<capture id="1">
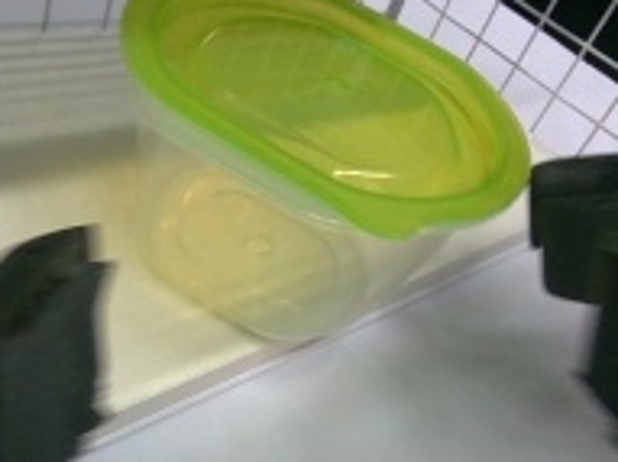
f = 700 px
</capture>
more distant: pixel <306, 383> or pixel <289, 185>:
pixel <306, 383>
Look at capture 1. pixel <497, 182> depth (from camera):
7.0 in
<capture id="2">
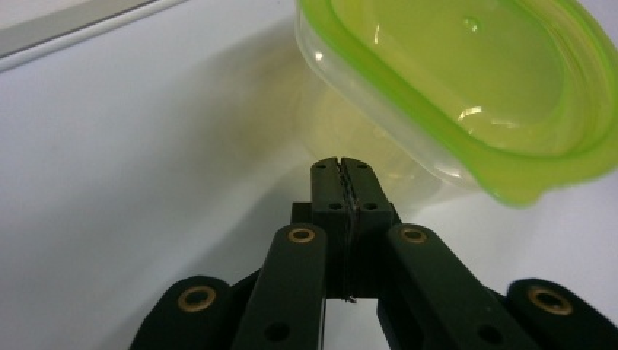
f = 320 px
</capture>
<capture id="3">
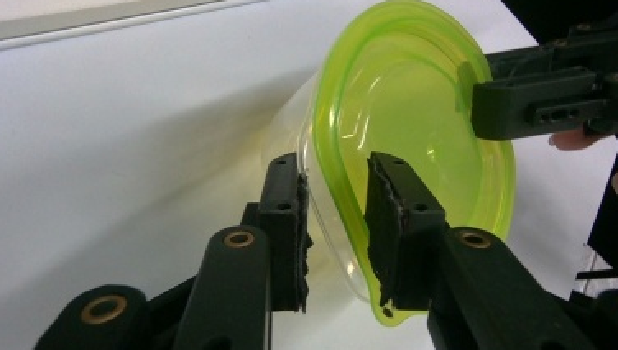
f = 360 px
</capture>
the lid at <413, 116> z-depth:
5.2 in
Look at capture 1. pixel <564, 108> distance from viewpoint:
16.7 in
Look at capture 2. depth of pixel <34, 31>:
4.2 in
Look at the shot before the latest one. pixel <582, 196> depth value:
6.4 in
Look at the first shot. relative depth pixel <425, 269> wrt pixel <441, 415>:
1.5 in
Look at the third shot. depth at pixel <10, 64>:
5.3 in
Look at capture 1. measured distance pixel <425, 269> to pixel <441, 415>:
2.2 in
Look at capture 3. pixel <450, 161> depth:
5.8 in
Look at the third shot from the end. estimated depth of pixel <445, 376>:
8.8 in
